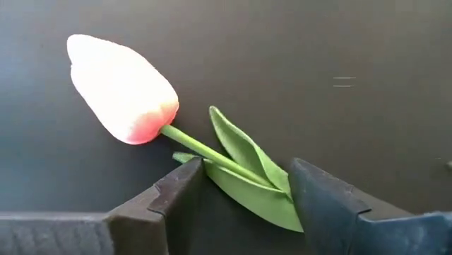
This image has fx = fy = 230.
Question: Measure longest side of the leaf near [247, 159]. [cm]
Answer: 4.9

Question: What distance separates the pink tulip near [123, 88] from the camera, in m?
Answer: 0.084

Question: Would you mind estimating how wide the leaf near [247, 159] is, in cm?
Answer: 1.1

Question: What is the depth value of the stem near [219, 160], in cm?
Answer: 9.8

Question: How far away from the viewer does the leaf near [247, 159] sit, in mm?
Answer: 102

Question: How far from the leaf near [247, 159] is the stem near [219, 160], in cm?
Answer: 1.3

